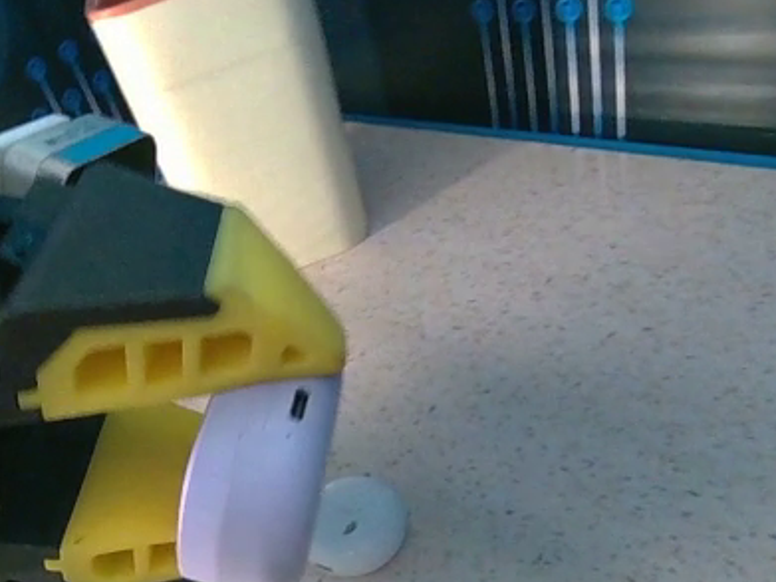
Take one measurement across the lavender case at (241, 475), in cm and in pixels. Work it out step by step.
True span: about 2.8 cm
Endpoints: (186, 465), (323, 490)
Apparent span = sqrt((323 - 186)^2 + (490 - 465)^2) = 139 px
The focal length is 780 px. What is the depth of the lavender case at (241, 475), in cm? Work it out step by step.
Distance = focal length * true span / apparent span = 780 * 2.8 / 139 = 15.7 cm
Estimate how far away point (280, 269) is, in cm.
16.1
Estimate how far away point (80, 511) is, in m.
0.17
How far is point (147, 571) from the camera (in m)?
0.18
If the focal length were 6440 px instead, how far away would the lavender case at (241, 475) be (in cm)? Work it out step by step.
Distance = focal length * true span / apparent span = 6440 * 2.8 / 139 = 129.7 cm
